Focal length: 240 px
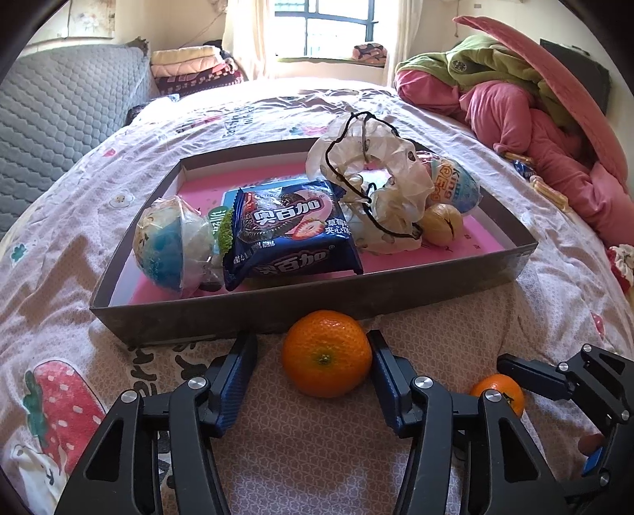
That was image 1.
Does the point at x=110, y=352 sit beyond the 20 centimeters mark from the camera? No.
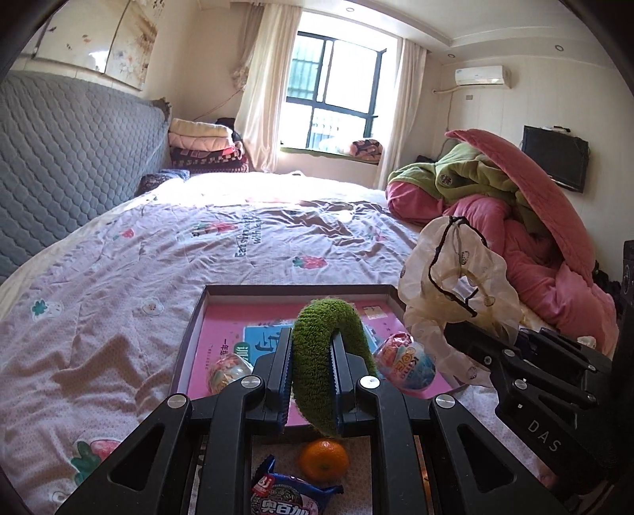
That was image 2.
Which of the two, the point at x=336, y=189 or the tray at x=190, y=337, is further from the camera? The point at x=336, y=189.
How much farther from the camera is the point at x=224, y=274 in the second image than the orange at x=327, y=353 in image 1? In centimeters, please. 33.0 centimeters.
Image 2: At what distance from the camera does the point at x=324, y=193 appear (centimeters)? Approximately 108.8 centimeters.
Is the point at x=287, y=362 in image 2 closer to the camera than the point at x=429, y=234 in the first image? Yes.
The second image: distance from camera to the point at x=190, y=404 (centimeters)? Approximately 6.4 centimeters.
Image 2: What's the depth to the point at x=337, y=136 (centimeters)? Approximately 325.2 centimeters.
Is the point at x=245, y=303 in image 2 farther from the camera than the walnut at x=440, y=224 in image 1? Yes.
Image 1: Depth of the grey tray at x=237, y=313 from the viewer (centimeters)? Approximately 10.8 centimeters.
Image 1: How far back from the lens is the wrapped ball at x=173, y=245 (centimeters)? Approximately 10.7 centimeters.
